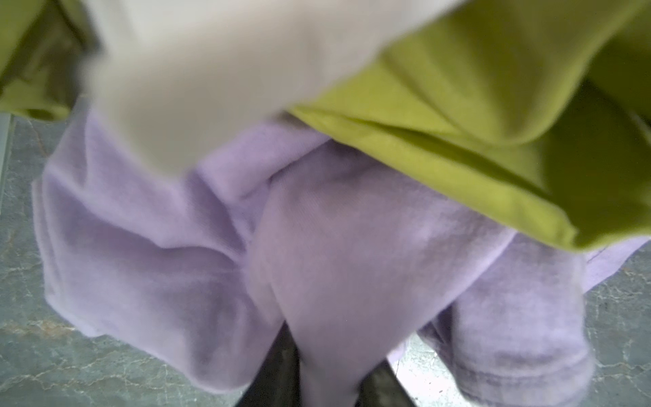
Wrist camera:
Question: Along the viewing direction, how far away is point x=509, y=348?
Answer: Roughly 7.1 centimeters

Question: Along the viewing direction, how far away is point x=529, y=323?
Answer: Roughly 6.9 centimeters

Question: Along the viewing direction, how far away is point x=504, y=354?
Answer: Roughly 7.1 centimeters

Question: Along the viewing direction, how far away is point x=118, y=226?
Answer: Roughly 8.5 centimeters

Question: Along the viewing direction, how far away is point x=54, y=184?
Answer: Roughly 8.0 centimeters

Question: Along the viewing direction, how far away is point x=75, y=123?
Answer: Roughly 8.3 centimeters

